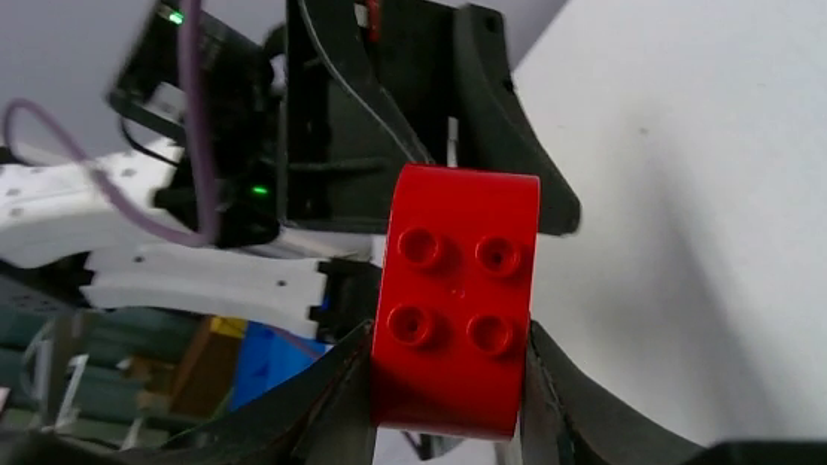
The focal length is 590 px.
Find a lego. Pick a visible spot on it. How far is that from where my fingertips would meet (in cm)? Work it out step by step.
Where the fingertips would meet: pixel (452, 330), depth ≈ 14.9 cm
Lego: pixel (455, 303), depth ≈ 12.4 cm
Forward = object depth - fingertip depth = 12.4 - 14.9 = -2.5 cm
Right of the fingertips ≈ 0.2 cm
Down from the fingertips ≈ -0.8 cm
Distance = sqrt(forward^2 + right^2 + down^2) = sqrt((-2.5)^2 + 0.2^2 + (-0.8)^2) = 2.6 cm
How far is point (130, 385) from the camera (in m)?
3.773
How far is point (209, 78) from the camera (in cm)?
27.2
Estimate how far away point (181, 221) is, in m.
0.362
